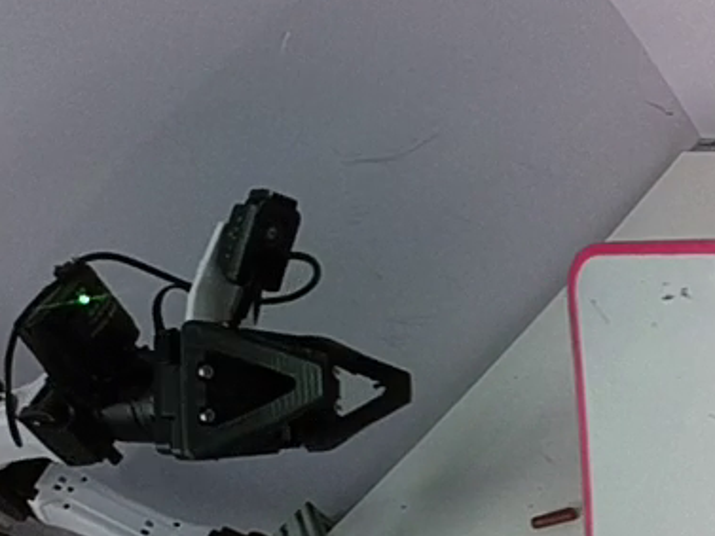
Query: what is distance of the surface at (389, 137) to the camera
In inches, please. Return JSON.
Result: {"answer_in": 29.6}
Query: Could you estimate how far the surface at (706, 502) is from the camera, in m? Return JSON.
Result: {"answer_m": 0.240}
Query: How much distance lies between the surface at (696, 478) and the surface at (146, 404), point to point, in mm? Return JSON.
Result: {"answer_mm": 300}
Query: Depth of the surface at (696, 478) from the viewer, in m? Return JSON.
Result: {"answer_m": 0.245}
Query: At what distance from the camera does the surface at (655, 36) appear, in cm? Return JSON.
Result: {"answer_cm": 78.0}
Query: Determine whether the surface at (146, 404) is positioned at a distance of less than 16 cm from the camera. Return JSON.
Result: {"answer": false}
